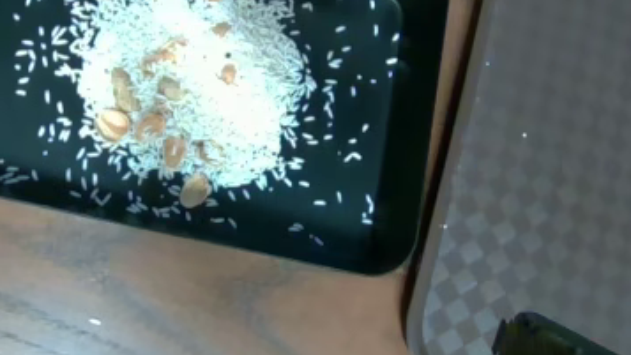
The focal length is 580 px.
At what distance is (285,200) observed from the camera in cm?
33.0

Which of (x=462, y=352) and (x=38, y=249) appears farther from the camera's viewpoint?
(x=462, y=352)

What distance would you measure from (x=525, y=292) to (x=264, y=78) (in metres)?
0.199

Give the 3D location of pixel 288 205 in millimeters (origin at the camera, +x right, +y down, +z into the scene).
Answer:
(-16, 16, 330)

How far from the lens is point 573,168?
38.5 centimetres

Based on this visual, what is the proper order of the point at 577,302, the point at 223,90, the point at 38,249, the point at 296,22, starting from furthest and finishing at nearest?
the point at 577,302 → the point at 296,22 → the point at 223,90 → the point at 38,249

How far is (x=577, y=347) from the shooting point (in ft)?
0.271

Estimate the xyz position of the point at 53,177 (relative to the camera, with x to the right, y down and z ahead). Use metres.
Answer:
(-0.142, 0.000, 0.295)

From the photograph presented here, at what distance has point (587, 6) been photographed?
15.92 inches

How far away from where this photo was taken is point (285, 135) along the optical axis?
33.4cm

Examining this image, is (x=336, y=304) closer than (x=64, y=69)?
No

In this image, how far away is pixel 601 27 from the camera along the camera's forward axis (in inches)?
15.95

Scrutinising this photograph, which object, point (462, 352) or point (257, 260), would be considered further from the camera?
point (462, 352)

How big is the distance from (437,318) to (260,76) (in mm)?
172

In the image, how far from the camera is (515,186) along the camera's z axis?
0.372 m

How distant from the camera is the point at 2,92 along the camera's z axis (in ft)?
0.958

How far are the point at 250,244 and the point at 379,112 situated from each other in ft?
0.367

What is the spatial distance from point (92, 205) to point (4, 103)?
0.075m

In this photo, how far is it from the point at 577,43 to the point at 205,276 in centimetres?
28.2

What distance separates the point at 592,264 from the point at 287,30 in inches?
9.19

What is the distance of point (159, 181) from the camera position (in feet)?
1.018

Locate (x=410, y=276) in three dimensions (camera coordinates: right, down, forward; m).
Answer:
(0.053, 0.057, 0.350)

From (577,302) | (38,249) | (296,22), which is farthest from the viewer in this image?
(577,302)
